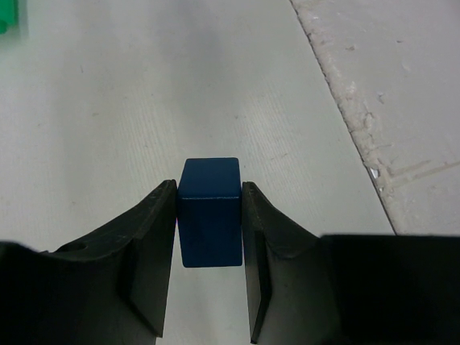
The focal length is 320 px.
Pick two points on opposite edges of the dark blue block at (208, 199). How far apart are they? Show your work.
Physical size ≈ 5.5 cm
Endpoints: (208, 159), (210, 266)
Size in the image = √((210 - 208)² + (266 - 159)²) = 107 px
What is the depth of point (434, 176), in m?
0.325
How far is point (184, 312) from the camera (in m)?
0.296
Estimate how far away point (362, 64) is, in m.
0.365
